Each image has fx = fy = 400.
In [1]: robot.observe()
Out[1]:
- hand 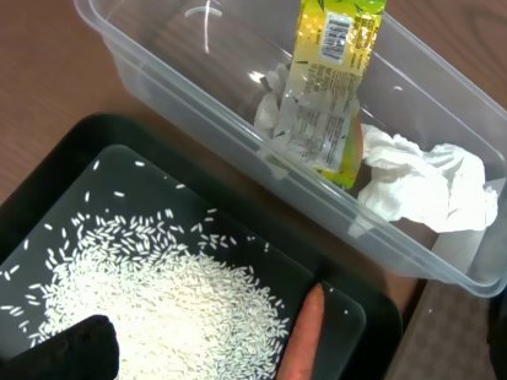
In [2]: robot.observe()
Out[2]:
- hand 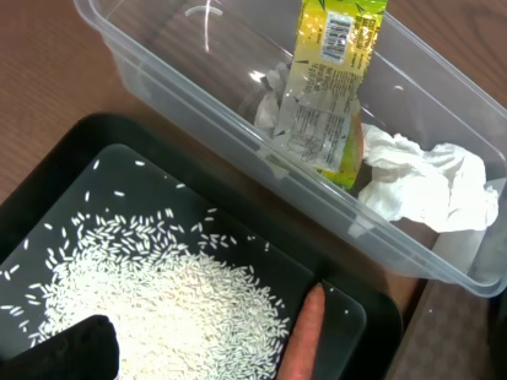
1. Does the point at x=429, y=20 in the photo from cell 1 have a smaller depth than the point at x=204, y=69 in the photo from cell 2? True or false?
false
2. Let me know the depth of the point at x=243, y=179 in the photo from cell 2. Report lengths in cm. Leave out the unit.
32.3
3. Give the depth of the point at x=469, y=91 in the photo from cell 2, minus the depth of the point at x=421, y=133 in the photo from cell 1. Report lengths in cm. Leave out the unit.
-6.0
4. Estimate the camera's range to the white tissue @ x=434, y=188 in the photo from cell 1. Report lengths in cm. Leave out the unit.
29.2
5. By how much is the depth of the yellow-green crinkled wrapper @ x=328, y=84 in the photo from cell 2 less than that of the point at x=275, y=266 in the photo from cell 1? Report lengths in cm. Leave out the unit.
4.5
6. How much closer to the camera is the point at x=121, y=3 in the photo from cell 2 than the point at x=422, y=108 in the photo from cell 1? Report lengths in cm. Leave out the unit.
5.4
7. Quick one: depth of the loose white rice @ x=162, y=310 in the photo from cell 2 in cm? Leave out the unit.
28.9
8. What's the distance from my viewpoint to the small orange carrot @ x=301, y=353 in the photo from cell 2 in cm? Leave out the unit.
28.4
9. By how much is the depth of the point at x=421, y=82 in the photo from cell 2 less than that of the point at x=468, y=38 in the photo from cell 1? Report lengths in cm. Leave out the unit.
11.4
